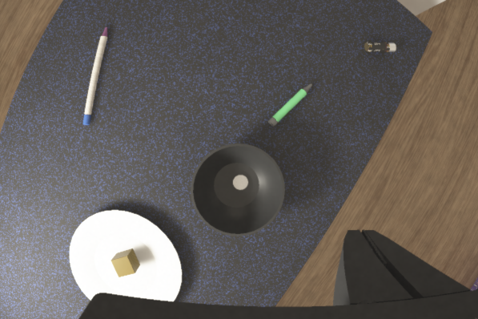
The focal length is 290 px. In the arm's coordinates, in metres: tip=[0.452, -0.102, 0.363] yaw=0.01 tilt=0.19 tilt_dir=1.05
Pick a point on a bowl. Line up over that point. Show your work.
Bowl: at (231, 201)
Going straight down, the gripper lands at: (262, 165)
Gap right in the picture ≈ -0.040 m
Gap up in the picture ≈ -0.053 m
Picture right, in the arm's axes = (cos(yaw), sin(yaw)) = (cos(0.01), sin(0.01)) = (1.000, 0.010)
Picture up, in the arm's axes = (-sin(yaw), cos(yaw)) = (-0.010, 1.000)
Move = gap right × picture right + gap up × picture up = -0.040 × (1.000, 0.010) + (-0.053) × (-0.010, 1.000) = (-0.039, -0.053) m
Target = tip + move = (0.452, -0.102) + (-0.039, -0.053) = (0.413, -0.155) m
Length of the move = √((-0.039)² + (-0.053)²) = 0.066 m
Lined up before moving (within 0.02 m)? 0.066 ≥ 0.02, so no
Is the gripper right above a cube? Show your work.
Cube: at (125, 263)
Going straight down, the gripper lands at: (262, 165)
Gap right in the picture ≈ -0.189 m
Gap up in the picture ≈ -0.137 m
Picture right, in the arm's axes = (cos(yaw), sin(yaw)) = (cos(0.01), sin(0.01)) = (1.000, 0.010)
Picture up, in the arm's axes = (-sin(yaw), cos(yaw)) = (-0.010, 1.000)
Move = gap right × picture right + gap up × picture up = -0.189 × (1.000, 0.010) + (-0.137) × (-0.010, 1.000) = (-0.188, -0.139) m
Target = tip + move = (0.452, -0.102) + (-0.188, -0.139) = (0.264, -0.241) m
Length of the move = √((-0.188)² + (-0.139)²) = 0.234 m
Lined up (within 0.02 m)? 0.234 ≥ 0.02, so no
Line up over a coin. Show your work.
Coin: at (240, 182)
Going straight down, the gripper lands at: (262, 165)
Gap right in the picture ≈ -0.028 m
Gap up in the picture ≈ -0.025 m
Picture right, in the arm's axes = (cos(yaw), sin(yaw)) = (cos(0.01), sin(0.01)) = (1.000, 0.010)
Picture up, in the arm's axes = (-sin(yaw), cos(yaw)) = (-0.010, 1.000)
Move = gap right × picture right + gap up × picture up = -0.028 × (1.000, 0.010) + (-0.025) × (-0.010, 1.000) = (-0.028, -0.025) m
Target = tip + move = (0.452, -0.102) + (-0.028, -0.025) = (0.424, -0.127) m
Length of the move = √((-0.028)² + (-0.025)²) = 0.038 m
Lined up before moving (within 0.02 m)? 0.038 ≥ 0.02, so no
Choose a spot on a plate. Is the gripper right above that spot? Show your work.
Plate: at (118, 238)
Going straight down, the gripper lands at: (262, 165)
Gap right in the picture ≈ -0.207 m
Gap up in the picture ≈ -0.111 m
Picture right, in the arm's axes = (cos(yaw), sin(yaw)) = (cos(0.01), sin(0.01)) = (1.000, 0.010)
Picture up, in the arm's axes = (-sin(yaw), cos(yaw)) = (-0.010, 1.000)
Move = gap right × picture right + gap up × picture up = -0.207 × (1.000, 0.010) + (-0.111) × (-0.010, 1.000) = (-0.206, -0.113) m
Target = tip + move = (0.452, -0.102) + (-0.206, -0.113) = (0.246, -0.215) m
Length of the move = √((-0.206)² + (-0.113)²) = 0.235 m
Lined up (within 0.02 m)? 0.235 ≥ 0.02, so no
